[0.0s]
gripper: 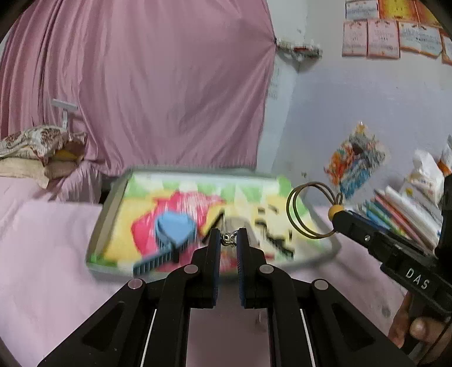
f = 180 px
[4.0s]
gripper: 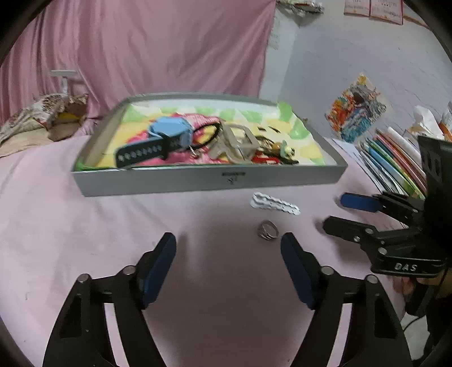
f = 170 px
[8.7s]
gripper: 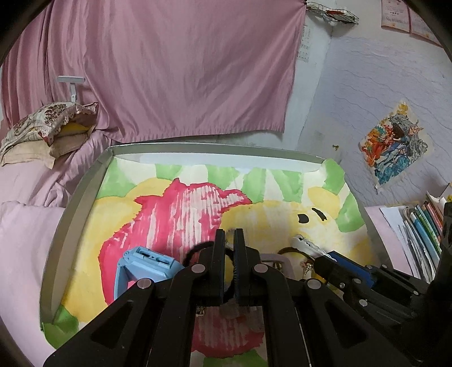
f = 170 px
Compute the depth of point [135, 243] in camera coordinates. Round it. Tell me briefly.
About 15 cm.
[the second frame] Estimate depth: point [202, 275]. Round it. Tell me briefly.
Estimated at 12 cm.
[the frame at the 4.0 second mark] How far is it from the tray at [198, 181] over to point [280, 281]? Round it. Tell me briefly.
12 cm or so.
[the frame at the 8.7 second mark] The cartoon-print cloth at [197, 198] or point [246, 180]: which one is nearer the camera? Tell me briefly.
Pretty sure it's the cartoon-print cloth at [197, 198].
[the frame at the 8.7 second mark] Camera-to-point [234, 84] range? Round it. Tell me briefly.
The depth is 89 cm.
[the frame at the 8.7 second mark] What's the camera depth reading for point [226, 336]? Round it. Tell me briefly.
10 cm from the camera.
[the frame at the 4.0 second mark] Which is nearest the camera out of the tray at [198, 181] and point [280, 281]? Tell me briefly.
Going with point [280, 281].
